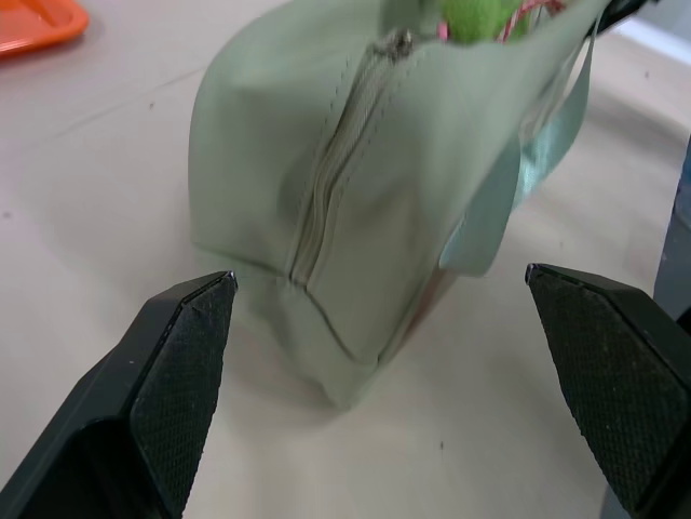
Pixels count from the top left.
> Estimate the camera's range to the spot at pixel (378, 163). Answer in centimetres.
11.1 cm
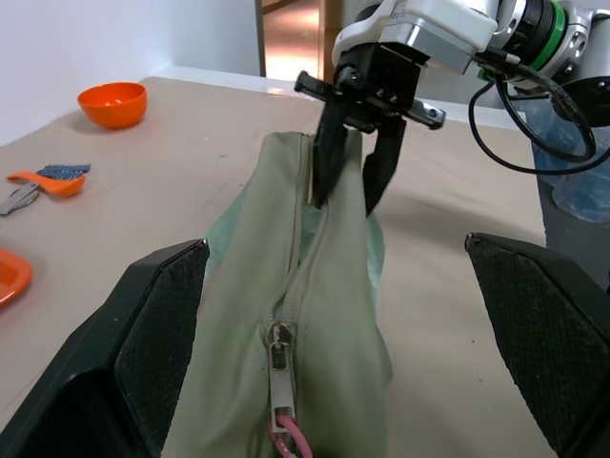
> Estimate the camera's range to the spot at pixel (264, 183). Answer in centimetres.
21.6 cm
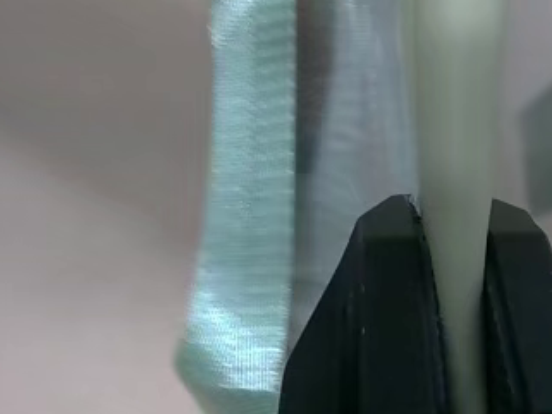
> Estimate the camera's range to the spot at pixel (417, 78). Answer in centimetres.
7.2 cm
